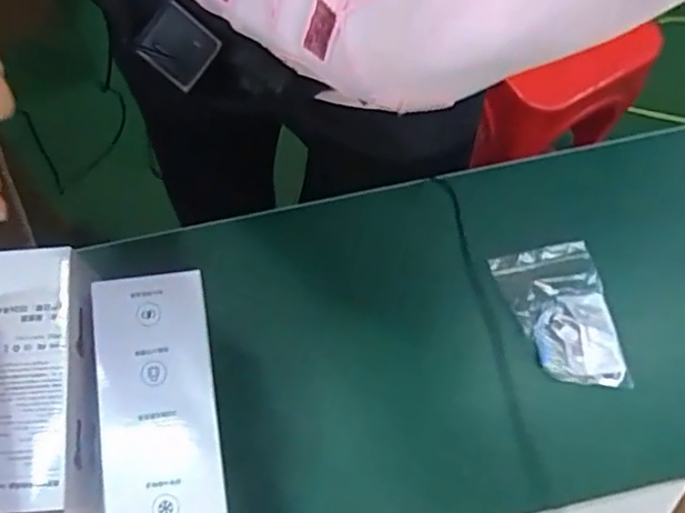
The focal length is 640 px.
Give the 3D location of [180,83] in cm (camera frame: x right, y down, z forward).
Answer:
(-11.8, -12.4, 45.5)

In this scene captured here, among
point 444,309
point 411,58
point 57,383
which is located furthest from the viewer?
point 444,309

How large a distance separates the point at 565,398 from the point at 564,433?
0.029 metres

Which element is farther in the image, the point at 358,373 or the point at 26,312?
the point at 358,373

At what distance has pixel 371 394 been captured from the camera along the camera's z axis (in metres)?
0.565

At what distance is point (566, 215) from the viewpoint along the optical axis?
24.29 inches

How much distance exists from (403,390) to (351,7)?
0.381 m

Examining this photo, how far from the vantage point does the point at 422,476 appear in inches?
20.91

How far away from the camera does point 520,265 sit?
587mm

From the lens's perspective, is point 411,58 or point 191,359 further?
point 191,359

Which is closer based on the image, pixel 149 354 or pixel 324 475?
pixel 149 354

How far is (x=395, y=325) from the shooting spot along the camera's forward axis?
588mm

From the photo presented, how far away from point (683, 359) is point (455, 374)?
0.571 ft

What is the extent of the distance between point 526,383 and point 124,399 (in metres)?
0.341

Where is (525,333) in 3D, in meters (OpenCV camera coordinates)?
(0.152, 0.066, 0.562)

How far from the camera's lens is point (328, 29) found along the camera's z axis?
0.889 feet

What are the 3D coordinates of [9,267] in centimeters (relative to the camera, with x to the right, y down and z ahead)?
(-21.5, 0.7, 38.7)

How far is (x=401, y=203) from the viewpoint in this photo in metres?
0.605

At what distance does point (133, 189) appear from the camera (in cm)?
93.1

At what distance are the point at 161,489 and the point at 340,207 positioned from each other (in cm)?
32.6

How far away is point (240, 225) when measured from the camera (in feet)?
1.875

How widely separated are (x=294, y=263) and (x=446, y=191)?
5.94 inches

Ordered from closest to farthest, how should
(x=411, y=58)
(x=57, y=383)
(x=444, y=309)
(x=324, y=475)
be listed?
(x=411, y=58)
(x=57, y=383)
(x=324, y=475)
(x=444, y=309)
